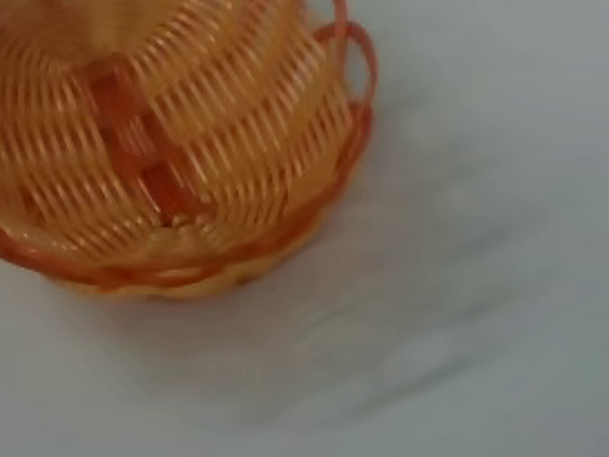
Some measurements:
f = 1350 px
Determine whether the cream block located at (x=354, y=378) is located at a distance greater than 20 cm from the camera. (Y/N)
I don't see any cream block in this image.
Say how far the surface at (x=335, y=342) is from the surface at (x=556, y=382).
Roughly 5.7 cm in a straight line.
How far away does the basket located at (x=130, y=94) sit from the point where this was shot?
About 41.0 cm from the camera.
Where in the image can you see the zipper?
I'd need a view that shows the zipper, and this one doesn't.
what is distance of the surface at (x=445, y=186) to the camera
The surface at (x=445, y=186) sits about 38.7 cm away.
